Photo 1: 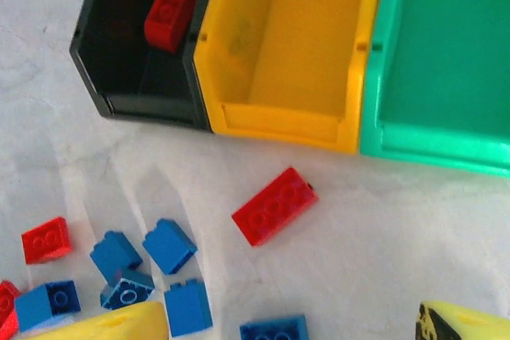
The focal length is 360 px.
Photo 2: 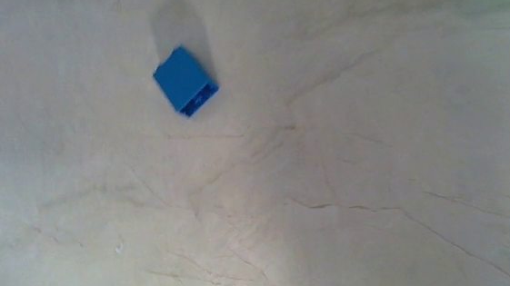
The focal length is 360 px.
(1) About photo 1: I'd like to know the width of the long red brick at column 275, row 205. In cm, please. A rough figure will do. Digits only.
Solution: 3
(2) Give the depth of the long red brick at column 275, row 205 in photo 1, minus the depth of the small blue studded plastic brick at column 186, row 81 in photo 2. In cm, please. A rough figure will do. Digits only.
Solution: 4
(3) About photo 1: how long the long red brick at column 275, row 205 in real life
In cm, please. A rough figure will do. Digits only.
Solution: 6
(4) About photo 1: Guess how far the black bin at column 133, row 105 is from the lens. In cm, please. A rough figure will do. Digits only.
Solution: 32
